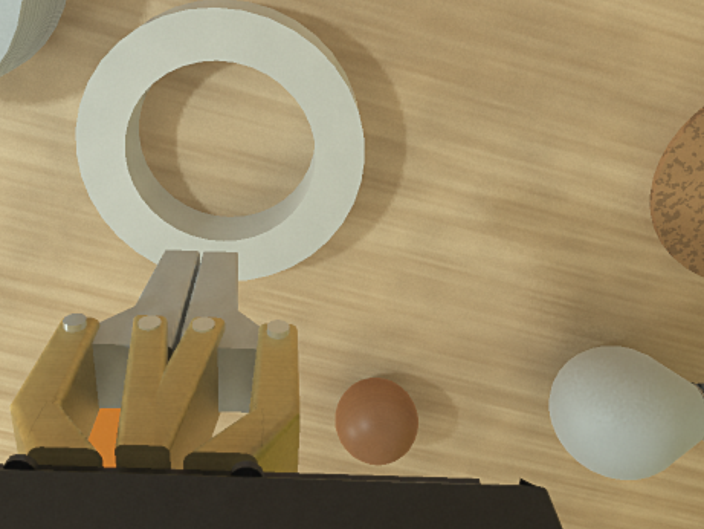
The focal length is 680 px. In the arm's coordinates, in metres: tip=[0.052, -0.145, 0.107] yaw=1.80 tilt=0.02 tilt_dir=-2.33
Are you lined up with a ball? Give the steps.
Ball: at (376, 421)
Spot straight below the gripper: (246, 127)
Gap right in the picture ≈ 0.063 m
Gap up in the picture ≈ -0.125 m
Picture right, in the arm's axes = (cos(yaw), sin(yaw)) = (cos(1.80), sin(1.80)) = (-0.227, 0.974)
Picture up, in the arm's axes = (-sin(yaw), cos(yaw)) = (-0.974, -0.227)
Move = gap right · picture right + gap up · picture up = 0.063 · (-0.227, 0.974) + (-0.125) · (-0.974, -0.227) = (0.107, 0.090) m
Goal = tip + move = (0.052, -0.145) + (0.107, 0.090) = (0.159, -0.055) m
Length of the move = √(0.107² + 0.090²) = 0.140 m
Lined up (within 0.02 m)? 0.140 ≥ 0.02, so no
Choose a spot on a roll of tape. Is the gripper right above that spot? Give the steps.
Roll of tape: at (180, 223)
Spot straight below the gripper: (246, 127)
Gap right in the picture ≈ -0.025 m
Gap up in the picture ≈ -0.038 m
Picture right, in the arm's axes = (cos(yaw), sin(yaw)) = (cos(1.80), sin(1.80)) = (-0.227, 0.974)
Picture up, in the arm's axes = (-sin(yaw), cos(yaw)) = (-0.974, -0.227)
Move = gap right · picture right + gap up · picture up = -0.025 · (-0.227, 0.974) + (-0.038) · (-0.974, -0.227) = (0.043, -0.016) m
Goal = tip + move = (0.052, -0.145) + (0.043, -0.016) = (0.095, -0.161) m
Length of the move = √(0.043² + (-0.016)²) = 0.046 m
Lined up (within 0.02 m)? 0.046 ≥ 0.02, so no
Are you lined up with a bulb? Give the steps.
Bulb: at (643, 413)
Spot straight below the gripper: (246, 127)
Gap right in the picture ≈ 0.172 m
Gap up in the picture ≈ -0.100 m
Picture right, in the arm's axes = (cos(yaw), sin(yaw)) = (cos(1.80), sin(1.80)) = (-0.227, 0.974)
Picture up, in the arm's axes = (-sin(yaw), cos(yaw)) = (-0.974, -0.227)
Move = gap right · picture right + gap up · picture up = 0.172 · (-0.227, 0.974) + (-0.100) · (-0.974, -0.227) = (0.058, 0.190) m
Goal = tip + move = (0.052, -0.145) + (0.058, 0.190) = (0.110, 0.045) m
Length of the move = √(0.058² + 0.190²) = 0.199 m
Lined up (within 0.02 m)? 0.199 ≥ 0.02, so no
